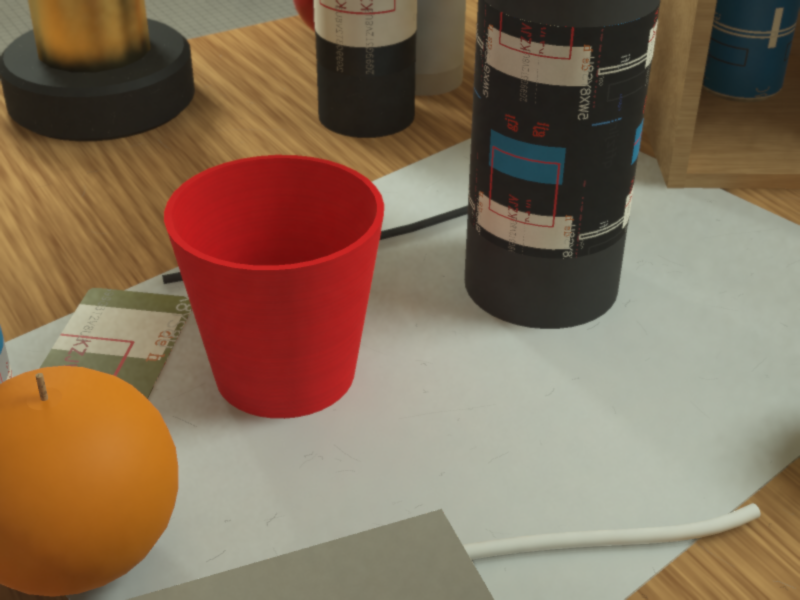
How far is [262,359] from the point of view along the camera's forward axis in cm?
47.4

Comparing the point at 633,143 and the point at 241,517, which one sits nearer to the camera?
the point at 241,517

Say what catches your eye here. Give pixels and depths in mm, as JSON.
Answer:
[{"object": "card", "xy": [122, 335], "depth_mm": 544}]

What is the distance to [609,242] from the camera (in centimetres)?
53.5

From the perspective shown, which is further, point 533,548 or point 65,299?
point 65,299

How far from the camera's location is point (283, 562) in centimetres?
37.9

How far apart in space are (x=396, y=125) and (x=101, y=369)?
26.4 cm

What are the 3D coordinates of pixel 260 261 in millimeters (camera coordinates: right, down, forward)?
(-63, -17, 528)

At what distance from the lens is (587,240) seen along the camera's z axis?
1.726 ft

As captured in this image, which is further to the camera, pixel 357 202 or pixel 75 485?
pixel 357 202

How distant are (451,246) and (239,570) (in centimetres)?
27.1

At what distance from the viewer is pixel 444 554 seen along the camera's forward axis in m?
0.382

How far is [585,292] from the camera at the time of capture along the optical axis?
54.4 centimetres

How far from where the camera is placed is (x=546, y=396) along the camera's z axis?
513mm

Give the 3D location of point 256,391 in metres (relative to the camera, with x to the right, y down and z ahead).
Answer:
(-0.060, 0.038, 0.489)

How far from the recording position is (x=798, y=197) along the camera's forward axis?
0.655m

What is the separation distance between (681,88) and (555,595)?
31.3 centimetres

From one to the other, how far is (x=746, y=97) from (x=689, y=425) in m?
0.296
